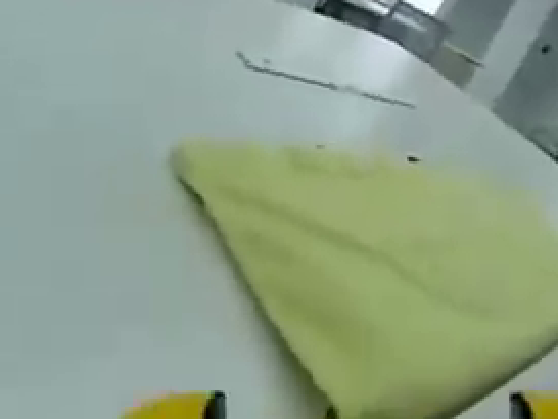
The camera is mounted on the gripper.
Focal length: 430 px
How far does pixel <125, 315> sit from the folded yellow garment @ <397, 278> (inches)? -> ~6.2 in
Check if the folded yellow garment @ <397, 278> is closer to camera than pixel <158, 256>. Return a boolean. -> False
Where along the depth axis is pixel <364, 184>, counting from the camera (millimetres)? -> Looks like 331 mm.
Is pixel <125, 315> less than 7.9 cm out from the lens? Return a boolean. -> False
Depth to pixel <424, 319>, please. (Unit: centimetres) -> It's about 22.1 cm away.
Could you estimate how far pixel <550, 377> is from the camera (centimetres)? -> 21.9 cm, roughly.
